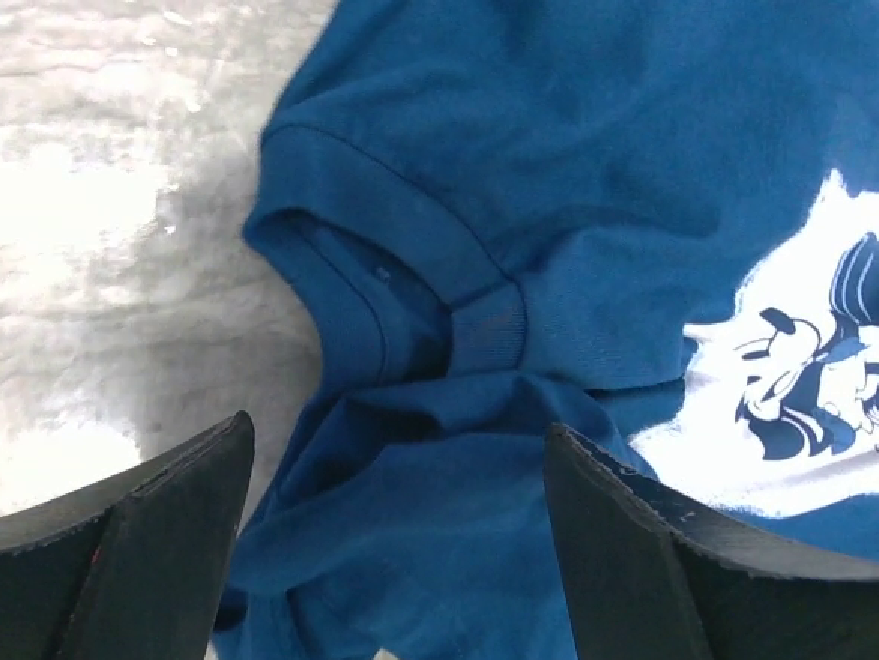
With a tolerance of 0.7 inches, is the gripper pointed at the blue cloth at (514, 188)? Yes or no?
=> No
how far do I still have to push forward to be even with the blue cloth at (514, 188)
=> ~7.4 centimeters
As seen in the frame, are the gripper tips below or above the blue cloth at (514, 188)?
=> Below
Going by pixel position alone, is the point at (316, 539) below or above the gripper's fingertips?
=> Below
